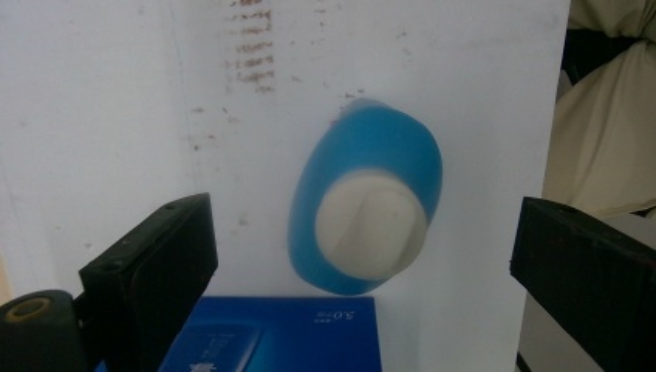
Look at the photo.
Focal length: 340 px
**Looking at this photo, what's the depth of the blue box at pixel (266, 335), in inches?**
10.3 inches or so.

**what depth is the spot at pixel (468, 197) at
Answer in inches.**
Looks like 11.8 inches.

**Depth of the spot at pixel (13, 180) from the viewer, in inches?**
Estimated at 11.6 inches.

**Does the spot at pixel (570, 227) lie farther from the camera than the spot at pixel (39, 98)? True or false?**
False

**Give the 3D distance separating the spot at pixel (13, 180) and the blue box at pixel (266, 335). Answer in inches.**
I get 10.4 inches.

